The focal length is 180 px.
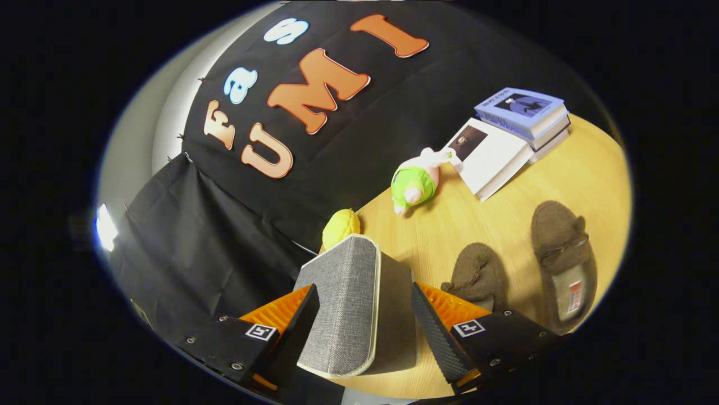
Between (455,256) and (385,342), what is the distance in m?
0.215

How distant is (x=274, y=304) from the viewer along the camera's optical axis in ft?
0.335

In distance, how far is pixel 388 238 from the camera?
531mm

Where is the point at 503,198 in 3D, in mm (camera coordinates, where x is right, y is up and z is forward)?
(281, 27, 296)

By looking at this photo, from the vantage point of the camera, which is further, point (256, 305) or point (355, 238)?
point (256, 305)

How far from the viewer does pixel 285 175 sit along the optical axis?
881 millimetres

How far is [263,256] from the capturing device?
3.111 ft

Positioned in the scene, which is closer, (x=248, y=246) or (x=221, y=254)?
(x=221, y=254)

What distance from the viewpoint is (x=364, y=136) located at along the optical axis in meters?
0.683

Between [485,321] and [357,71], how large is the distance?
0.776 meters

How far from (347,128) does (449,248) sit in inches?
24.09

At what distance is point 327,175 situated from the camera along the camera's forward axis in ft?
2.762

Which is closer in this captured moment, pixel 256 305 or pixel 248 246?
pixel 256 305

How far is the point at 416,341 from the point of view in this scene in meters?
0.229

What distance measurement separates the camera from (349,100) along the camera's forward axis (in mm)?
581

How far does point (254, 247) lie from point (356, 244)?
3.030 ft

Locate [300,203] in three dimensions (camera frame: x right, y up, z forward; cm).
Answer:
(-35.8, 4.3, 99.7)

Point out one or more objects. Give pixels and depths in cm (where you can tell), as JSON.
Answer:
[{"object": "storage box", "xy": [351, 304], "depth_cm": 21.6}, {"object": "table", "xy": [584, 174]}]
